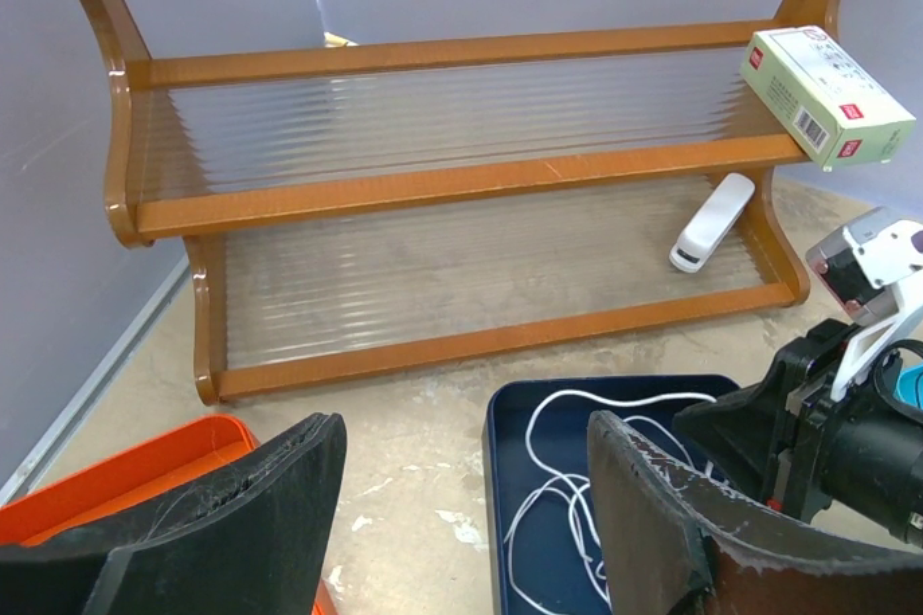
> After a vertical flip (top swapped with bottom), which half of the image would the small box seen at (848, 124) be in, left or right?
right
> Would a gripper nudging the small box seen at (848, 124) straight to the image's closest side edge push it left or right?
right
